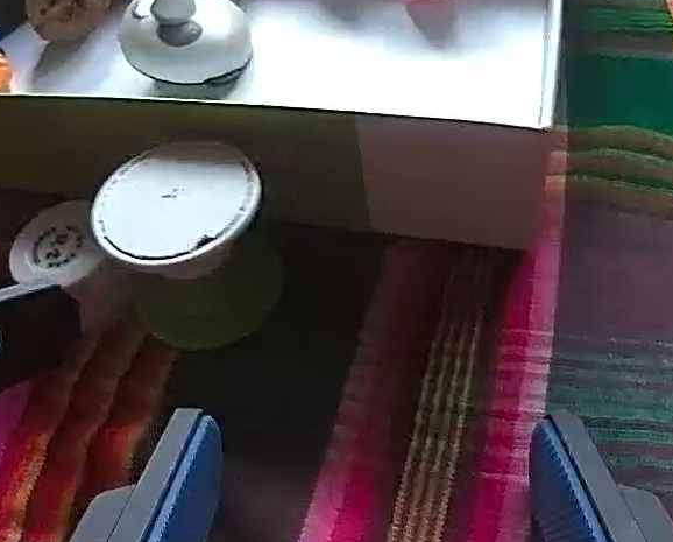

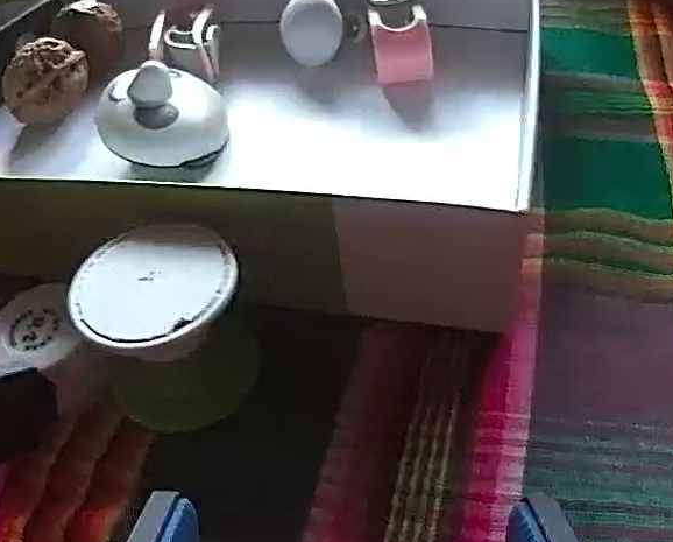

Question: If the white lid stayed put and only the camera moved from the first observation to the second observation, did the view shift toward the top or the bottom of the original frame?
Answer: The top

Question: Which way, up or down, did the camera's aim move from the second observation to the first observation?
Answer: Down

